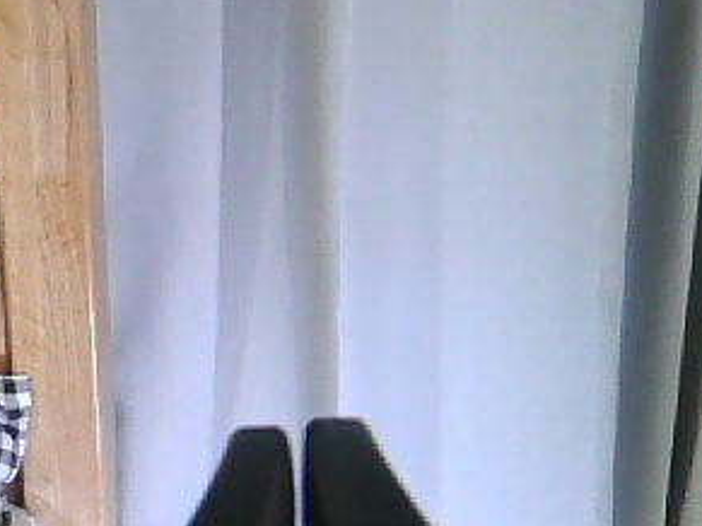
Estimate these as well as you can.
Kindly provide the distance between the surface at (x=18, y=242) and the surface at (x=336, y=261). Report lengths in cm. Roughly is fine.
22 centimeters
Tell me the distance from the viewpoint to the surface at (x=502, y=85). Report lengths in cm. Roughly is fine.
88 centimeters
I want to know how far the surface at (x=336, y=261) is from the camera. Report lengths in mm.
851 millimeters
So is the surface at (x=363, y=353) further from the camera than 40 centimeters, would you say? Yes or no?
Yes
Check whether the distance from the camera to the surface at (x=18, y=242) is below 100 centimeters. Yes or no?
Yes
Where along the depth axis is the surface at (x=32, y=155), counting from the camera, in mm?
750 millimeters
